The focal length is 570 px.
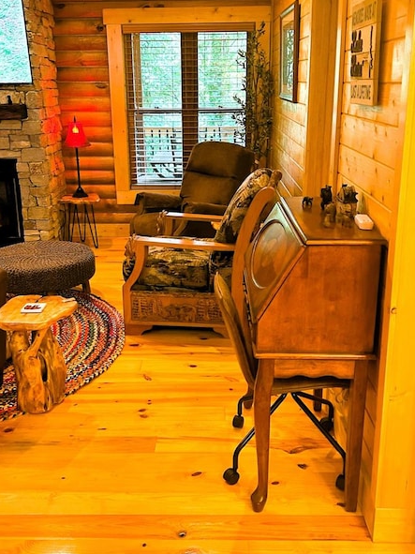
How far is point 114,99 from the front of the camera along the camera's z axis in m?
5.67

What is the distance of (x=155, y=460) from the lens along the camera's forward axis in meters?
2.48

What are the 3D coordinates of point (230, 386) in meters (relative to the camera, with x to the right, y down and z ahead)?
(0.13, 0.59, 3.10)

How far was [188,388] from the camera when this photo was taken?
3.07 metres

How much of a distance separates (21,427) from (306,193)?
83.8 inches

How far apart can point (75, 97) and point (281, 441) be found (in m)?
4.39

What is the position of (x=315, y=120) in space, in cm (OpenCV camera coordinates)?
(66, -96, 349)

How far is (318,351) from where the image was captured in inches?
78.7

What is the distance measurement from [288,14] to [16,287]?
2784 millimetres

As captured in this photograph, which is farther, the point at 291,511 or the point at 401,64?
the point at 291,511

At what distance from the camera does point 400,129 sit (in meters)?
1.71

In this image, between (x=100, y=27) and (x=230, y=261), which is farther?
(x=100, y=27)

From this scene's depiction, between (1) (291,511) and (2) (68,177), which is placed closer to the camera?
(1) (291,511)

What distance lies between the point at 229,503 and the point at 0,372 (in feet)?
4.87

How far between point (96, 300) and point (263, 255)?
7.34 feet

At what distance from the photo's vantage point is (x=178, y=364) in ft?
11.0

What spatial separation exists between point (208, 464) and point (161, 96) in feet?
14.0

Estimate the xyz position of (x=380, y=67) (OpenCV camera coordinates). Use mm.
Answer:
(584, -708, 1924)

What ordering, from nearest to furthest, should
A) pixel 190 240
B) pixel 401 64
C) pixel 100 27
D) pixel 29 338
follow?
pixel 401 64 < pixel 29 338 < pixel 190 240 < pixel 100 27

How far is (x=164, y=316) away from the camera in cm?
366

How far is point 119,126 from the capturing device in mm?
5761

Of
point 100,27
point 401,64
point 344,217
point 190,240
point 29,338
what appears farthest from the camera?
point 100,27

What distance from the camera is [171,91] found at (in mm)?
5761
